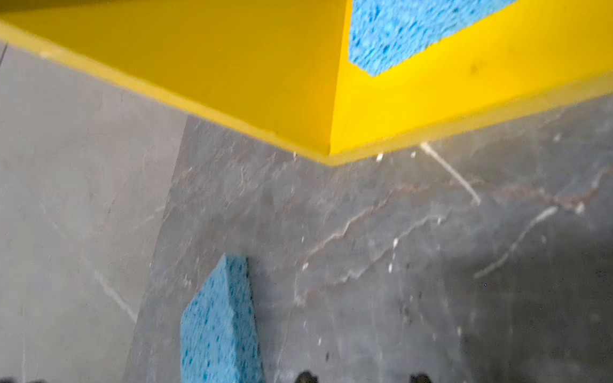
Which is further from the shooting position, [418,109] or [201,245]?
[201,245]

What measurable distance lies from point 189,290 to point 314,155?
197 millimetres

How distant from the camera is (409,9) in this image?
0.12 meters

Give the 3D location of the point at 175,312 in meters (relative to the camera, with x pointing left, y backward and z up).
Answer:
(0.108, -0.332, -0.096)

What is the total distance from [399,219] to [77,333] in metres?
0.47

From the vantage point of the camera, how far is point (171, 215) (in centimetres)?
41.1

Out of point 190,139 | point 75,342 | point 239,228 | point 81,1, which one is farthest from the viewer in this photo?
point 75,342

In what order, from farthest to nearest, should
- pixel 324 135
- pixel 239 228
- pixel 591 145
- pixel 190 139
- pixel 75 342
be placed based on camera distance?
1. pixel 75 342
2. pixel 190 139
3. pixel 239 228
4. pixel 324 135
5. pixel 591 145

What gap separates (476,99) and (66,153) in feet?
1.57

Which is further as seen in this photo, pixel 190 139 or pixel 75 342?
pixel 75 342

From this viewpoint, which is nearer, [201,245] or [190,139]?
[201,245]

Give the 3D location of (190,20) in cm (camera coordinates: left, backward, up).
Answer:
(4.0, -13.6, 5.7)

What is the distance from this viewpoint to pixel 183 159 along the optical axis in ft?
1.38

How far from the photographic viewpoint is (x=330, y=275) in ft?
0.56

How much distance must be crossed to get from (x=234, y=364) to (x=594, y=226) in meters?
0.18

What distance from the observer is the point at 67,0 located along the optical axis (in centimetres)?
11.7

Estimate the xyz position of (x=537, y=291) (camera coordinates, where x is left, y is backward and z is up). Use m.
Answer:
(-0.065, -0.092, -0.026)

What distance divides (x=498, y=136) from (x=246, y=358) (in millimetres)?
166

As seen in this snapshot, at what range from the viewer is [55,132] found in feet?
1.50

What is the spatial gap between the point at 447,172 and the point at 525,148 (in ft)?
0.10

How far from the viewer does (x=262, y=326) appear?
0.21 meters

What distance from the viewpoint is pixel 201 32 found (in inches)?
5.43

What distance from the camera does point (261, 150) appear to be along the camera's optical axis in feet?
0.86
